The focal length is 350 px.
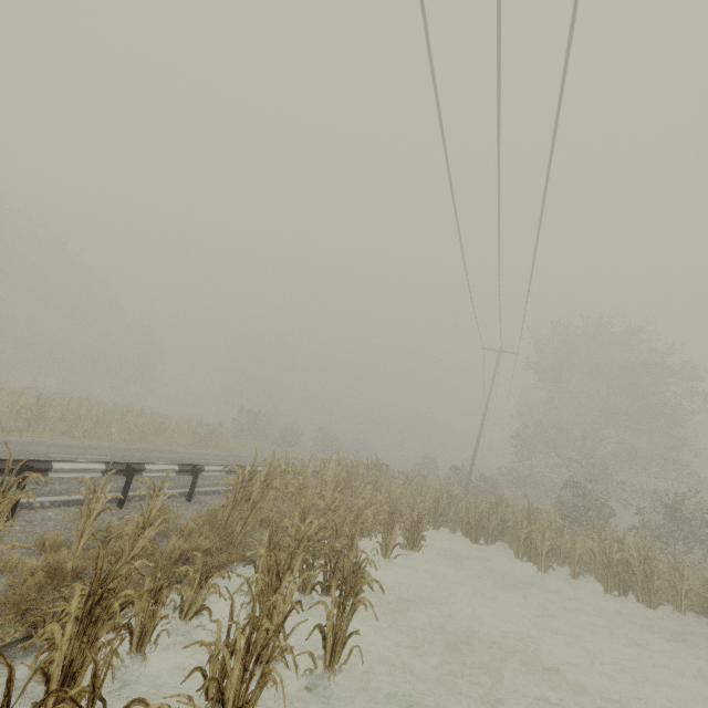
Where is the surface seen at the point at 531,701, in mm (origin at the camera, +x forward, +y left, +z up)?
(5562, -2790, -5467)

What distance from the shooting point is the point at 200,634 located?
5312 mm

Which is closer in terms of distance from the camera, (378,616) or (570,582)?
(378,616)

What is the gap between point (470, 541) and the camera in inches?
531

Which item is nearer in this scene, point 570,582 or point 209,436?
point 570,582

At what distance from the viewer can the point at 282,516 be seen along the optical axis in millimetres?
9406

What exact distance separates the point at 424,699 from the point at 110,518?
6.48 m

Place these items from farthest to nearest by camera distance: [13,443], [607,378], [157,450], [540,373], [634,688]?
[540,373] > [607,378] > [157,450] > [13,443] > [634,688]

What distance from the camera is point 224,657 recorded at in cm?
343

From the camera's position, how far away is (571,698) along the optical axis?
5887 millimetres

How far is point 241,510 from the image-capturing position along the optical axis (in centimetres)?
730

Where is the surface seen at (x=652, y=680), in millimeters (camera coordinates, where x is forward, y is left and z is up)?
(7055, -5941, -6515)

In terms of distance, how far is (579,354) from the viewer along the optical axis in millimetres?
28938

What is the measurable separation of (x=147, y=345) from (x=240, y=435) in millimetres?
22028

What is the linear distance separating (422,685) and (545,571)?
8.11 metres

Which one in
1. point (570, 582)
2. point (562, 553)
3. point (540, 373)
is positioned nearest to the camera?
point (570, 582)

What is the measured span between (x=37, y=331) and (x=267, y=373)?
33.9 meters

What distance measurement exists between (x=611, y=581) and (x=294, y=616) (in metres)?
10.1

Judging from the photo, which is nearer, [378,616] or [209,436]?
[378,616]

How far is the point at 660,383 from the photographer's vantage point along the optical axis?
2683 cm
